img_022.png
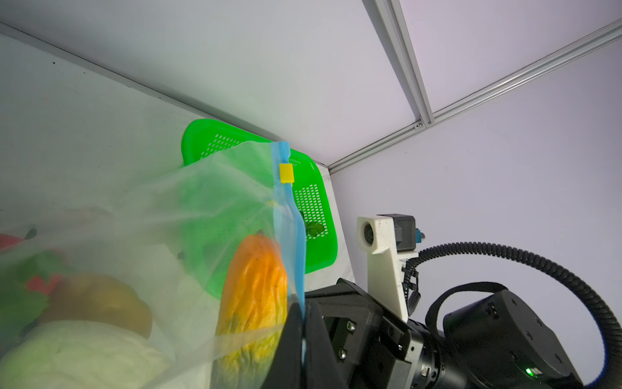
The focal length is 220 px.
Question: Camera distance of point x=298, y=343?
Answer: 7.1 cm

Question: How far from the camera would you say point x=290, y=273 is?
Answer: 8.9 cm

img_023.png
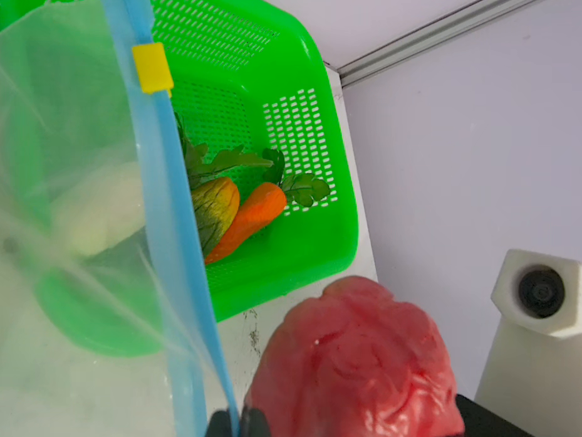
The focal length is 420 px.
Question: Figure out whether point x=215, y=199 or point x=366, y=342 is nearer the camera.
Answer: Point x=366, y=342

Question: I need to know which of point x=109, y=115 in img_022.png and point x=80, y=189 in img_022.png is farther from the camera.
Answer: Point x=109, y=115 in img_022.png

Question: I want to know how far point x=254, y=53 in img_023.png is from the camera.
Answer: 47.7 cm

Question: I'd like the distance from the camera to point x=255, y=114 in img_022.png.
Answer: 53.9 cm

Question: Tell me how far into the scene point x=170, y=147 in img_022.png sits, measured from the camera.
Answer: 39.0 cm

